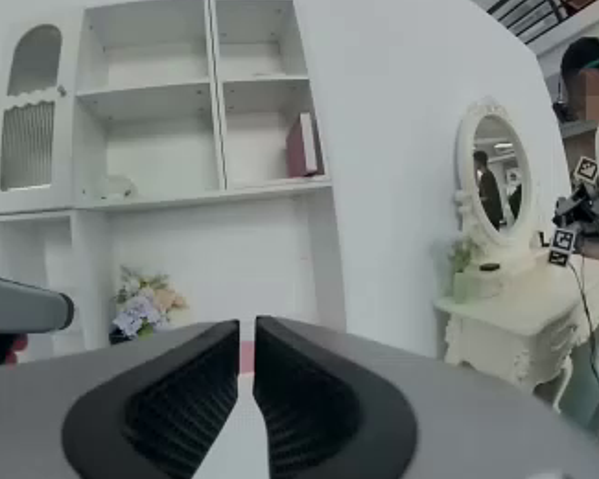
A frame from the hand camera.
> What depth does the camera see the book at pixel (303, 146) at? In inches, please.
The book at pixel (303, 146) sits about 28.9 inches away.
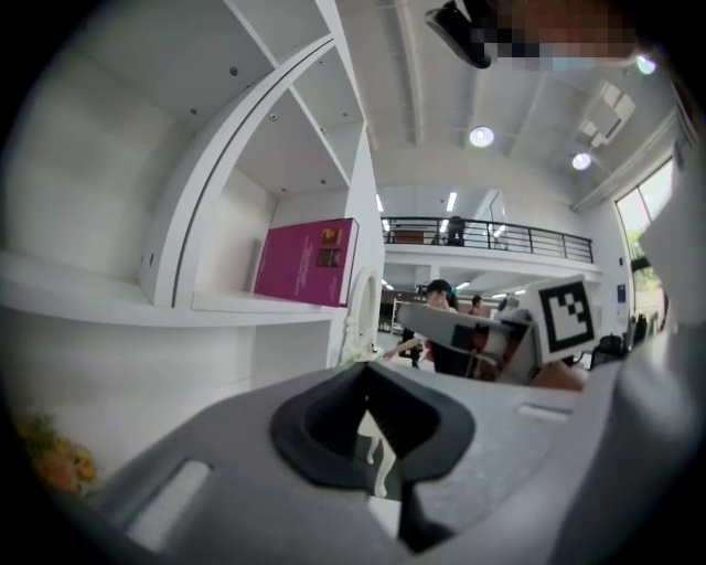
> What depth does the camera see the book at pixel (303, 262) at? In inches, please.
The book at pixel (303, 262) sits about 12.1 inches away.
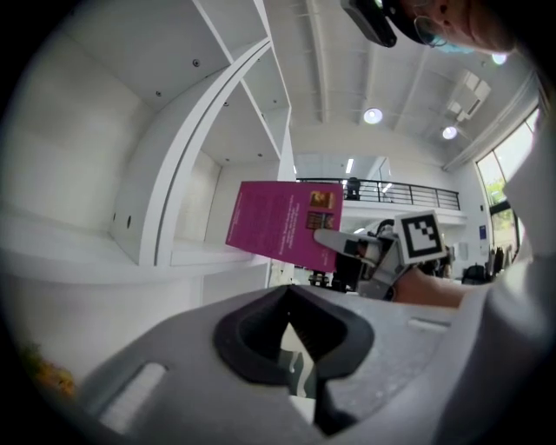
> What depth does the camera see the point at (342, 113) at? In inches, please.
The point at (342, 113) sits about 117.8 inches away.
